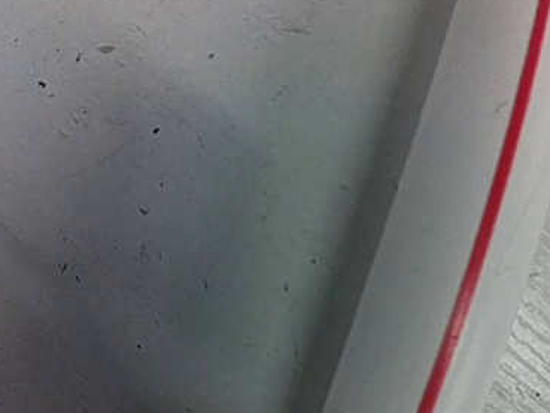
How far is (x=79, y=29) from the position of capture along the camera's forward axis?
10.7cm

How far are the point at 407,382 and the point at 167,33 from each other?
0.278ft

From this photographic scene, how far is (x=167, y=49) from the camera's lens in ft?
0.340

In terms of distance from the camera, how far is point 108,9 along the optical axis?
0.107 metres

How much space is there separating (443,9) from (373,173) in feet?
0.130

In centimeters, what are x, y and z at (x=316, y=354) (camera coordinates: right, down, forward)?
(0.8, 2.8, 9.4)

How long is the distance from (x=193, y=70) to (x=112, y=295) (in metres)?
0.049

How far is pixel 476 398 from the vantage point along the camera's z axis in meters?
0.082

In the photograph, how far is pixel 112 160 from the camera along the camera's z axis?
102 millimetres

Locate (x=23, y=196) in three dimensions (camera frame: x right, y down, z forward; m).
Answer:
(-0.056, -0.003, 0.104)

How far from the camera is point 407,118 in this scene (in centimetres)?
9.7

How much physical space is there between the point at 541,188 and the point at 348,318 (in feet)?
0.147

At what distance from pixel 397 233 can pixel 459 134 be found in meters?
0.022

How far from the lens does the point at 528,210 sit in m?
0.085

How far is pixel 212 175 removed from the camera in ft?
0.327

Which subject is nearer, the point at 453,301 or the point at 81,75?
the point at 453,301

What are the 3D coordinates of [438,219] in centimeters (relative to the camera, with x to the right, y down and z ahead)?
(2.9, 0.2, 8.7)

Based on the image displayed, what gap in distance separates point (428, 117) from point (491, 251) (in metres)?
0.028

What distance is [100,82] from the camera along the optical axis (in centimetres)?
10.5
